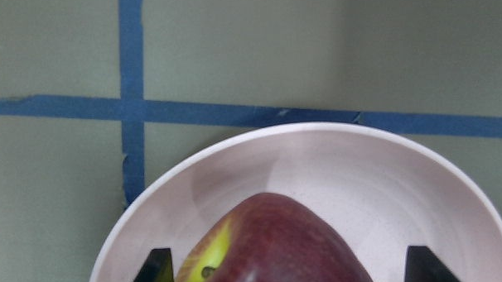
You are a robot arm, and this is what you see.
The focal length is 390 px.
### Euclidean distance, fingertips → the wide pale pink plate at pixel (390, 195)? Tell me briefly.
Close to 5.9 cm.

